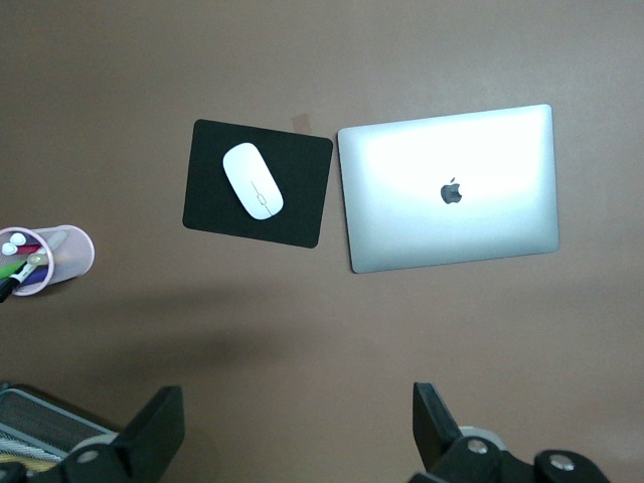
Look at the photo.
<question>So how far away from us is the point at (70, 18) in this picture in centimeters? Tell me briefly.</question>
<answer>The scene depth at the point at (70, 18) is 55.7 centimetres.</answer>
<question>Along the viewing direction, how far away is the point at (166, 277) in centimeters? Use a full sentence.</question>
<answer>The point at (166, 277) lies at roughly 59.3 centimetres from the camera.</answer>
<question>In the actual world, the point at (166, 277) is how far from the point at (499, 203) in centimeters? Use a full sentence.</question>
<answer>The Euclidean distance from the point at (166, 277) to the point at (499, 203) measures 50.6 centimetres.</answer>
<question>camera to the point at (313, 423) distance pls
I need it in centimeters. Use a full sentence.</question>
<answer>The z-distance from the camera to the point at (313, 423) is 60.9 centimetres.</answer>
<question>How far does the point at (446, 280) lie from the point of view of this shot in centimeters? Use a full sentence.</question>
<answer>The distance from the camera to the point at (446, 280) comes out to 57.8 centimetres.</answer>
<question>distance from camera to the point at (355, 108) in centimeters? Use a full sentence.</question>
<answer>The distance from the camera to the point at (355, 108) comes out to 55.7 centimetres.</answer>
